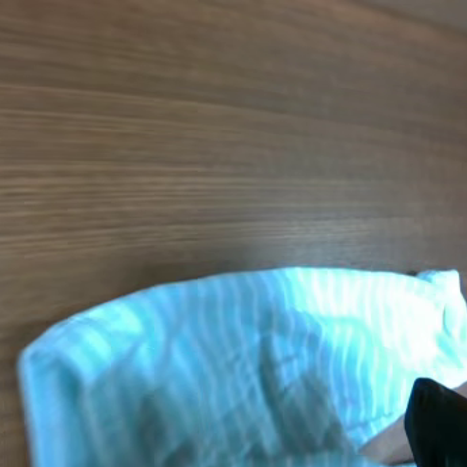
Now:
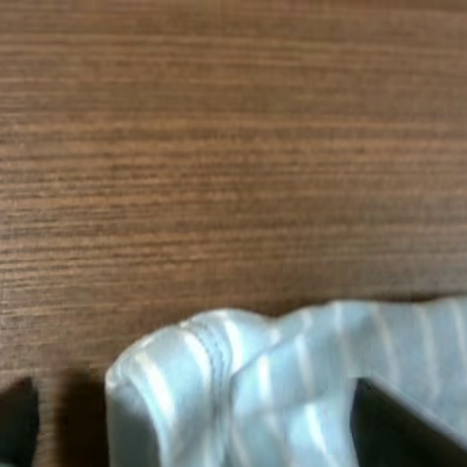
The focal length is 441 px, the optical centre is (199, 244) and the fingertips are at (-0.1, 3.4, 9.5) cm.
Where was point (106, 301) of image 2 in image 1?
[5, 275]
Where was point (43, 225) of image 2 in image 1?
out of view
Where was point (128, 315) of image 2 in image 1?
[19, 283]
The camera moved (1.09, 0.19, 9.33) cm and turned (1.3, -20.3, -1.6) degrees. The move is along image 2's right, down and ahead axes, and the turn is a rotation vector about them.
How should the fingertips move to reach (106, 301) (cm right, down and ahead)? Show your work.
Match in image 1: (5, 275)
Lens distortion: small
With the camera's turn undone = (5, 275) rotated by (-1.3, 20.3, 1.6) degrees = (171, 279)
Disparity in x = 171 - 106 = 65 px
Pixels from centre = 171 - 199 = -28 px
Depth = (focal length * move right - pixels from centre * move ahead) / disparity = (441 * 1.09 - (-28) * 9.33) / 65 = (480.69 - (-261.24)) / 65 = 741.93 / 65 = 11.4 cm
Right of the camera = (x - centre x) * depth / focal length = (106 - 199) * 11.4 / 441 = -2.4 cm
Down from the camera = (y - centre y) * depth / focal length = (301 - 244) * 11.4 / 441 = 1.5 cm
Offset = (right, down, depth) - fingertips = (-2.4, 1.5, 11.4) - (-0.1, 3.4, 9.5) = (-2.3, -1.9, 1.9) cm
Between the fingers? no
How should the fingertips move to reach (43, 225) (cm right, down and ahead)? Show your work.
Match in image 1: out of view, so can't triangulate
Depth by eye: about 11.4 cm
Right of the camera = (x - centre x) * depth / focal length = (43 - 199) * 11.4 / 441 = -4.0 cm
Down from the camera = (y - centre y) * depth / focal length = (225 - 244) * 11.4 / 441 = -0.5 cm
Offset = (right, down, depth) - fingertips = (-4.0, -0.5, 11.4) - (-0.1, 3.4, 9.5) = (-3.9, -3.9, 1.9) cm
Between the fingers? no
